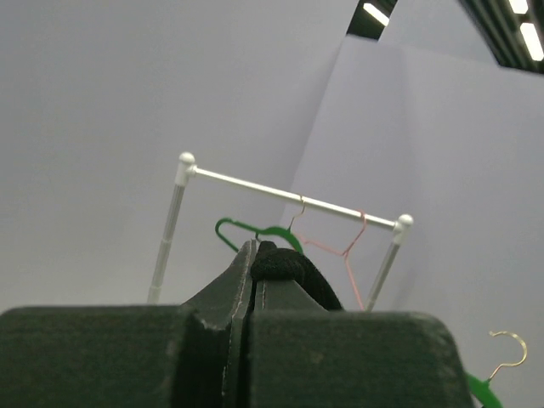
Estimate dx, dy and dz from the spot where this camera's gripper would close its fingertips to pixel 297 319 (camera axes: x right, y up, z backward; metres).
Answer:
(0.009, 0.008, 0.116)

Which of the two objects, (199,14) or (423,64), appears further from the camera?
(423,64)

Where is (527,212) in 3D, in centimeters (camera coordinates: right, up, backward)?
(58.6, -1.1, -76.1)

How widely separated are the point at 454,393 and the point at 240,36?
2.802 ft

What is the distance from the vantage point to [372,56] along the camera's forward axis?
0.983 metres

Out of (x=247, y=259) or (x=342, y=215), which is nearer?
(x=247, y=259)

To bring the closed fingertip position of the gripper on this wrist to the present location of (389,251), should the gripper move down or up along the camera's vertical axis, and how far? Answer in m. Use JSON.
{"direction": "down", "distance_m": 0.078}

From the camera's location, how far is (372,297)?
78.5 cm

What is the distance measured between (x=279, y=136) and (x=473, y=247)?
0.605m

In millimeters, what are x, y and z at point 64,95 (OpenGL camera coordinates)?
(-376, 201, -589)

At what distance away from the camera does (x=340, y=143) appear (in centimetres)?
104.8

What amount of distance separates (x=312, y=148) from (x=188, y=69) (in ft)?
1.677

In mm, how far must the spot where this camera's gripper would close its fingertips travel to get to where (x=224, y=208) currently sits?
849

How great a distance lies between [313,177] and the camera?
110.7 cm

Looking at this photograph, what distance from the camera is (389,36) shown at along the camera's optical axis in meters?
1.293

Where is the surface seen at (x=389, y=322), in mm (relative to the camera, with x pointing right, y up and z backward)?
(11, -11, -33)

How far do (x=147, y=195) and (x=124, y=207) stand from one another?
58 mm

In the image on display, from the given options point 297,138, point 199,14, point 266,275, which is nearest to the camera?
point 266,275

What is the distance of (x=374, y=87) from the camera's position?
3.219 ft

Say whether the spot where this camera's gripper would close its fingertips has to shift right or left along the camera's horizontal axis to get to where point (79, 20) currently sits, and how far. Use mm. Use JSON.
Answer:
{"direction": "left", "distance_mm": 321}

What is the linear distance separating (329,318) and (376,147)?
3.301 ft

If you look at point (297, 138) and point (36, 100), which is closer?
point (36, 100)

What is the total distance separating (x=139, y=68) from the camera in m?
0.653

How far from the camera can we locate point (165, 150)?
2.533ft

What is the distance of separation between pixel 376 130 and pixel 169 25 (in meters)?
0.616

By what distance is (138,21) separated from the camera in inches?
24.15

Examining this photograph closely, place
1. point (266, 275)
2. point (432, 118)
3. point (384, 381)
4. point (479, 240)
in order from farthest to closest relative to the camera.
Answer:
point (432, 118)
point (479, 240)
point (266, 275)
point (384, 381)
